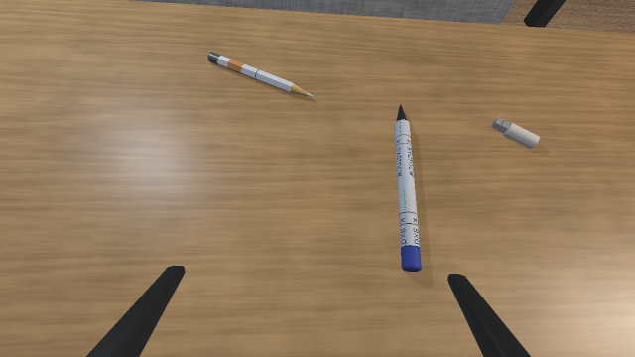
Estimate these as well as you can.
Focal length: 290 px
1. Measure the straight-line distance from the marker @ (407, 196) to the point at (455, 149). I need it in centimeters. Round it. Just the number.
8
2. For the pencil @ (256, 74) and the marker @ (407, 196), how much farther from the camera is the first in centimeters? Round it. Just the number.
6
3. If you measured from the camera, would the plug @ (516, 133) or the point at (64, 234) be closer?
point at (64, 234)
4. Tell me how far into the scene the point at (455, 149) sits, measured from the camera. I need it in centimeters. Round it. Just the number.
26
5. At what distance from the camera does the point at (462, 317) appear in centimeters? Round it. Just the number.
19
